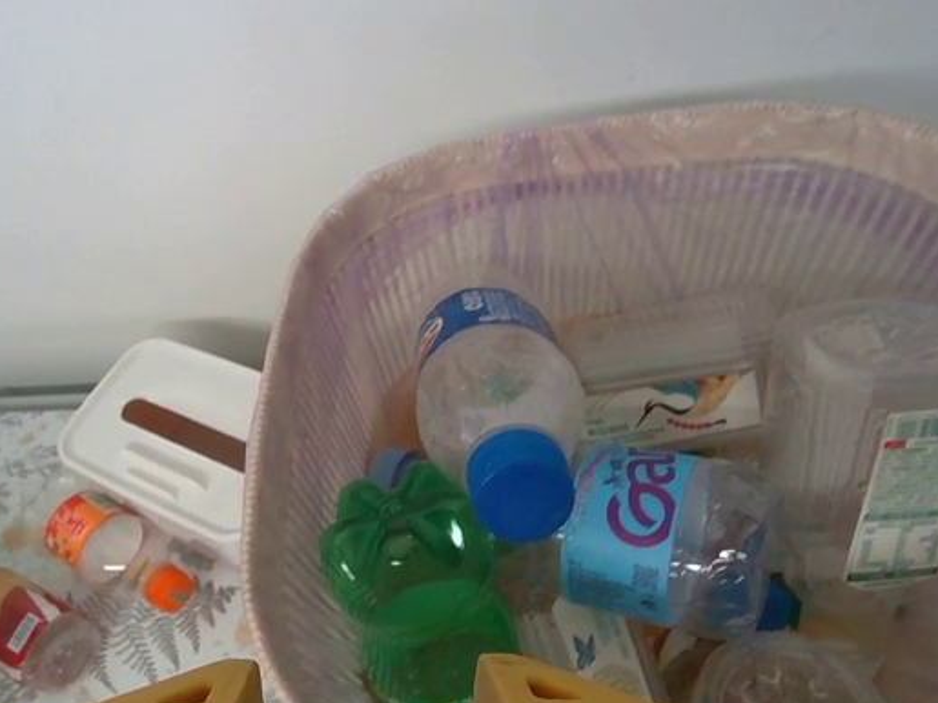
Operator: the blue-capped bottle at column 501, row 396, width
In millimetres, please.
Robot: 56 millimetres
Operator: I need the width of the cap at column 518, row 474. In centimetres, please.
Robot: 3.0 centimetres
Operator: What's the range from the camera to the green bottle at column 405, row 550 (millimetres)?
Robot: 240 millimetres
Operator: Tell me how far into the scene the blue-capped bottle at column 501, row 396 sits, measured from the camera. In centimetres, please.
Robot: 22.9 centimetres
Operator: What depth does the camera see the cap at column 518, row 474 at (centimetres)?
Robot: 20.6 centimetres
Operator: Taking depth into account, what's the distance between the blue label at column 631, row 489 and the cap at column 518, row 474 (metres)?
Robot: 0.071 metres
